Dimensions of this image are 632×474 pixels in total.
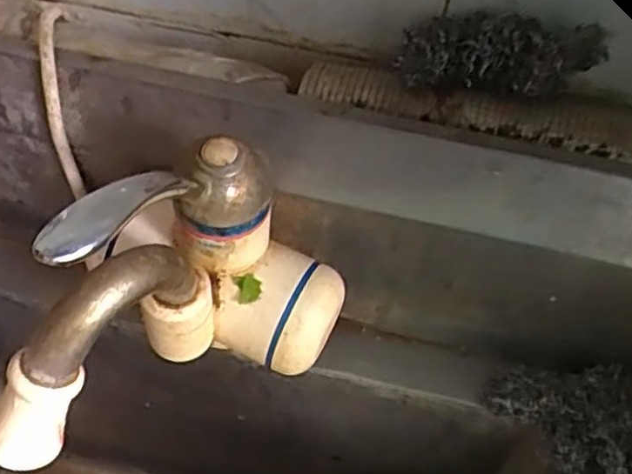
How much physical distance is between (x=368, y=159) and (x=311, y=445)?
0.829 ft

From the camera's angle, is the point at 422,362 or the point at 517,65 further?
the point at 422,362

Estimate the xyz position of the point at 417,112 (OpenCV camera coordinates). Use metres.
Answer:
(0.059, -0.072, 0.391)

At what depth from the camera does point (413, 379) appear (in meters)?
0.435

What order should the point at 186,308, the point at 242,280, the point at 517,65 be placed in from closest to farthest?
the point at 186,308 < the point at 242,280 < the point at 517,65

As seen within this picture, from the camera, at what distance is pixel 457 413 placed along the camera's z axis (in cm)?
43.5

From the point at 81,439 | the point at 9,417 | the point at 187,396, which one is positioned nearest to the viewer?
the point at 9,417

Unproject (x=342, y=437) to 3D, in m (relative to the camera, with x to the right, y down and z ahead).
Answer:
(0.020, 0.149, 0.500)

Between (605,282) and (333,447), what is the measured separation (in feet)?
0.798

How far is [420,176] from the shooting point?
0.378 metres

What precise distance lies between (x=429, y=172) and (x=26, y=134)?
0.237 metres

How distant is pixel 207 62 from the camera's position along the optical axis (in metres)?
0.411

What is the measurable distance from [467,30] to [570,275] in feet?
0.517

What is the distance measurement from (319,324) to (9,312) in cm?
25.0

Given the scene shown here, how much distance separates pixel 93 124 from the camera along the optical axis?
39.3cm

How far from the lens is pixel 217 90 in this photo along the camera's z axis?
0.383m

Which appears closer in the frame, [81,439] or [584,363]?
[584,363]

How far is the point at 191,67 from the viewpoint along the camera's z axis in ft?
1.327

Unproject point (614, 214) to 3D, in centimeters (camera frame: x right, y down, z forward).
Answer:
(16.2, -1.2, 36.3)

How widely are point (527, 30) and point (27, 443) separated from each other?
1.101 feet

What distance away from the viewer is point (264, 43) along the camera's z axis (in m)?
0.458

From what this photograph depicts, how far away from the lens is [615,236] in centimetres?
36.7

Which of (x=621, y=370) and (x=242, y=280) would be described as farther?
(x=621, y=370)
